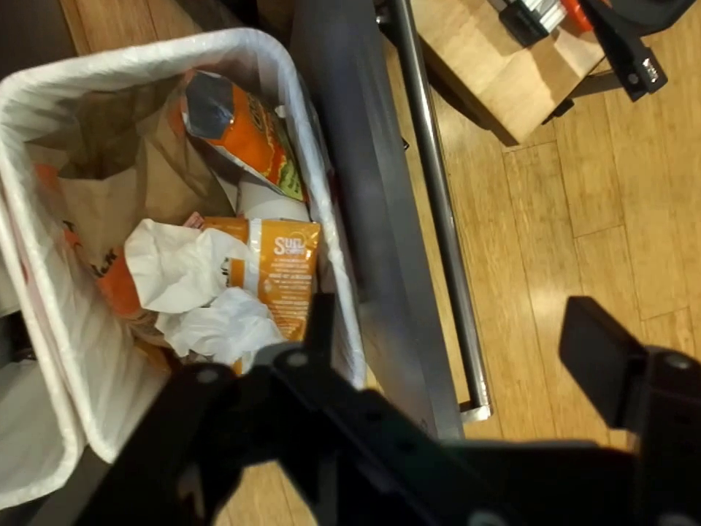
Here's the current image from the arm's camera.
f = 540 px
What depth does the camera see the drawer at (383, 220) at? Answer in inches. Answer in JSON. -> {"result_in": 15}
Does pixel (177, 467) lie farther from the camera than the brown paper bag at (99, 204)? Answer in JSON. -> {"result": false}
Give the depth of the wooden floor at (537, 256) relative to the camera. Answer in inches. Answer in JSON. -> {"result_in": 51}
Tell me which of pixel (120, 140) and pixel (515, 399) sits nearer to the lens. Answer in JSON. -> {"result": "pixel (120, 140)"}
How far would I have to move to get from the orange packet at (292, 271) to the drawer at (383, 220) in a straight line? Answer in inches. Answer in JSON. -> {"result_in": 6}
